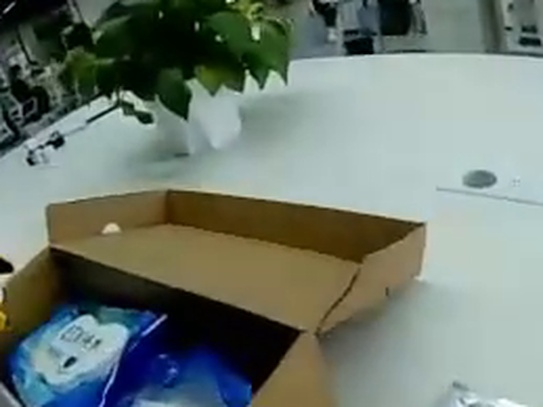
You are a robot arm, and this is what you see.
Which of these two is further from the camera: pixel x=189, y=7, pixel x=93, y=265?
Pixel x=189, y=7.
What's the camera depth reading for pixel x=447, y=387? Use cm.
24.6 cm.
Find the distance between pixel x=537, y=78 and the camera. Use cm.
67.8 cm.
